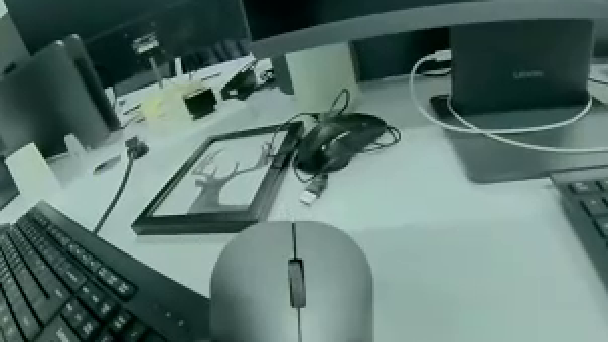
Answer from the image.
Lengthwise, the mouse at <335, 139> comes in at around 98mm.
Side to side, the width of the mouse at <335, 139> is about 55mm.
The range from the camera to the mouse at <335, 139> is 306mm.
